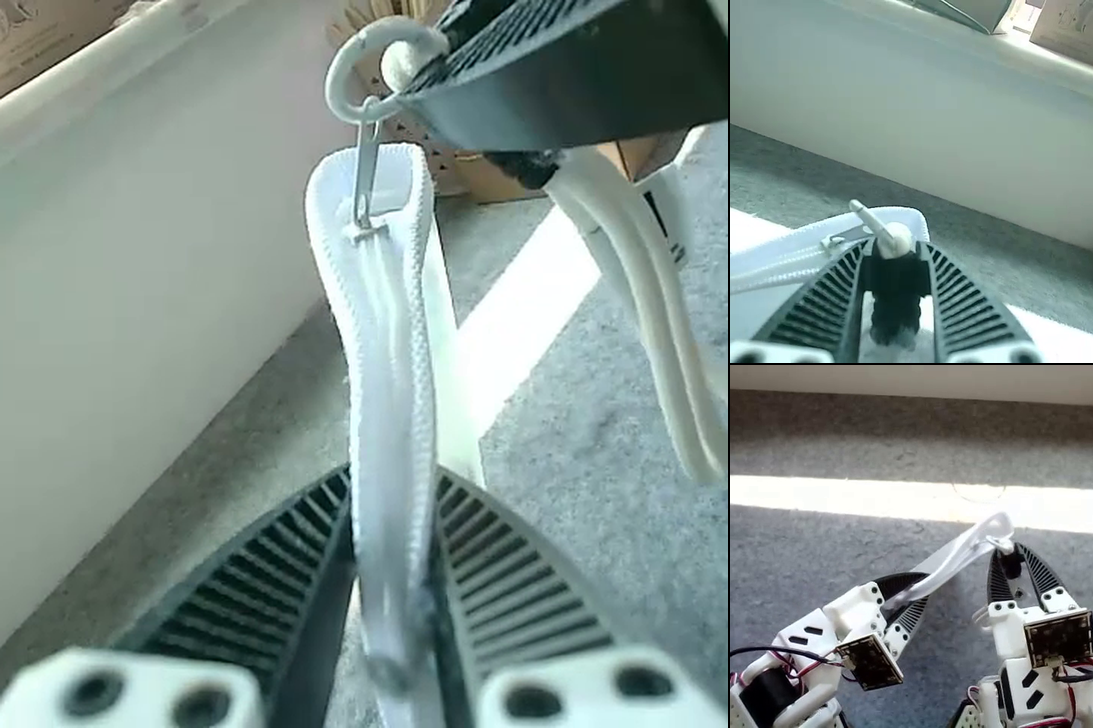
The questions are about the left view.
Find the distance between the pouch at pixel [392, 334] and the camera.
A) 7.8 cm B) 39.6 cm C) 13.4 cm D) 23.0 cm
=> C) 13.4 cm
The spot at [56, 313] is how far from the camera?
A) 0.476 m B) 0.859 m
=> A) 0.476 m
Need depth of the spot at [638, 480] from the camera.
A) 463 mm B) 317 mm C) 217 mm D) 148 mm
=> B) 317 mm
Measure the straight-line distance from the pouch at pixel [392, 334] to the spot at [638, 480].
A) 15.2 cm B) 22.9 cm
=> B) 22.9 cm
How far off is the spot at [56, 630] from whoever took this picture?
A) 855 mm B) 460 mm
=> B) 460 mm
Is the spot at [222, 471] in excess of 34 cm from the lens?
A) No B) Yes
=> B) Yes
